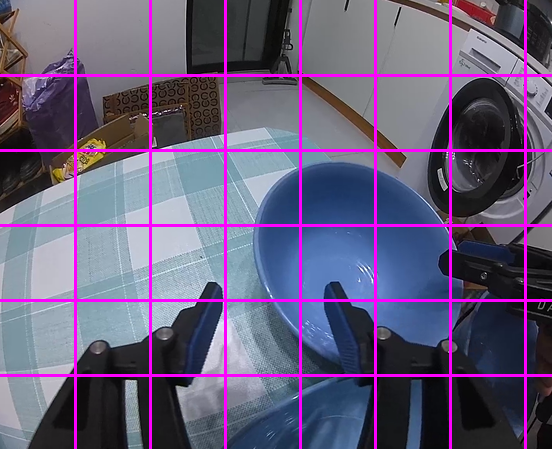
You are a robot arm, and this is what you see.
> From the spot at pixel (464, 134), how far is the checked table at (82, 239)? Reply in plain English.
The spot at pixel (464, 134) and the checked table at (82, 239) are 109.3 cm apart.
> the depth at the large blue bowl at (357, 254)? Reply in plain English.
The camera sees the large blue bowl at (357, 254) at a depth of 23.0 cm.
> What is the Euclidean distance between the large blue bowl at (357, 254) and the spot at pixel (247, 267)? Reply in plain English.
The 3D distance between the large blue bowl at (357, 254) and the spot at pixel (247, 267) comes to 11.1 cm.
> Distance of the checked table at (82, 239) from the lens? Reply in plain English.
The camera depth at the checked table at (82, 239) is 20.7 cm.
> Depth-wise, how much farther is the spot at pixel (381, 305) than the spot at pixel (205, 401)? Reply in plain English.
Measured from the camera, the spot at pixel (381, 305) sits behind the spot at pixel (205, 401) by 5.3 cm.
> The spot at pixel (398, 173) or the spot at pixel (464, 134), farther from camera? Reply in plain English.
Between the spot at pixel (398, 173) and the spot at pixel (464, 134), the object deeper in the scene is the spot at pixel (398, 173).
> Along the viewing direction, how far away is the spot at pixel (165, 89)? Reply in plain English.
The z-distance from the camera to the spot at pixel (165, 89) is 75.7 cm.
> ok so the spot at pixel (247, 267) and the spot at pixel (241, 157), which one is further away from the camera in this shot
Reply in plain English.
Of the spot at pixel (247, 267) and the spot at pixel (241, 157), the one farther from the camera is the spot at pixel (241, 157).
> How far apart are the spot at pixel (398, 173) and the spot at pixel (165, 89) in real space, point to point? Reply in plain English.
The distance from the spot at pixel (398, 173) to the spot at pixel (165, 89) is 110.7 cm.
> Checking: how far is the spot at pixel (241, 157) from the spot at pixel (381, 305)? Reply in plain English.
A string stretched from the spot at pixel (241, 157) to the spot at pixel (381, 305) would measure 25.1 cm.
